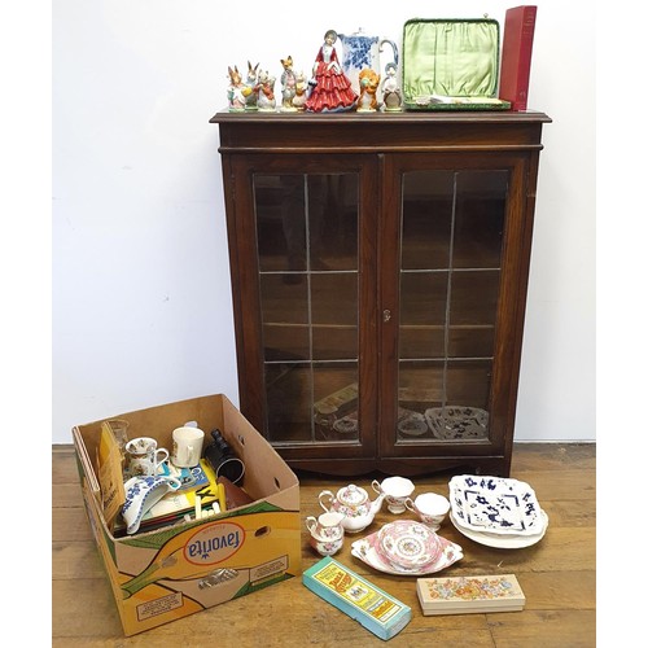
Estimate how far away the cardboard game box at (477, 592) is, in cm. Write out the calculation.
Endpoints: (417, 597), (523, 592)
Actual size ≈ 25.0 cm
Size in the image = √((523 − 417)² + (597 − 592)²) = 106 px
Focal length ≈ 720 px
Distance = focal length × actual size ÷ size in the image = 720 × 25.0 ÷ 106 = 169.8 cm
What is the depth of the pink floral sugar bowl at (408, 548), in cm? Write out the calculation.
Endpoints: (376, 545), (441, 545)
Actual size ≈ 16.8 cm
Size in the image = 441 − 376 = 65 px
Distance = focal length × actual size ÷ size in the image = 720 × 16.8 ÷ 65 = 186.1 cm
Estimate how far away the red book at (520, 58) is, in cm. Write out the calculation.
Endpoints: (523, 5), (513, 110)
Actual size ≈ 27.9 cm
Size in the image = √((523 − 513)² + (110 − 5)²) = 105 px
Distance = focal length × actual size ÷ size in the image = 720 × 27.9 ÷ 105 = 191.3 cm
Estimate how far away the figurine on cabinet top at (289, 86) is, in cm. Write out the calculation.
Endpoints: (289, 55), (289, 110)
Actual size ≈ 14.6 cm
Size in the image = 110 − 55 = 55 px
Distance = focal length × actual size ÷ size in the image = 720 × 14.6 ÷ 55 = 191.1 cm
